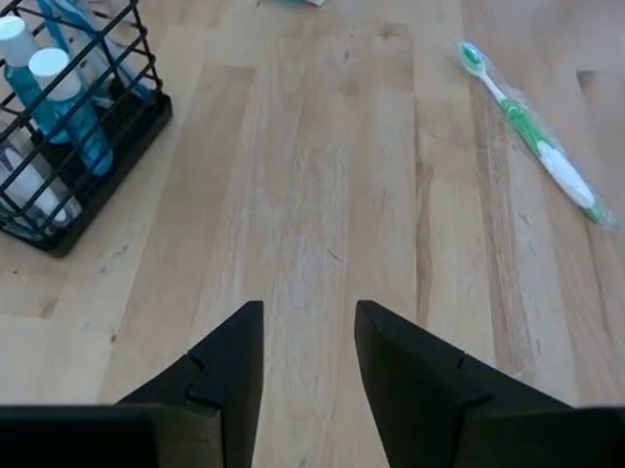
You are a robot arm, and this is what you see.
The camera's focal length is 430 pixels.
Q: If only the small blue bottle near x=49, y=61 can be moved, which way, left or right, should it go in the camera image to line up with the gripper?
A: right
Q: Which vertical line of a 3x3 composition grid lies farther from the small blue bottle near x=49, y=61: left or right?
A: right
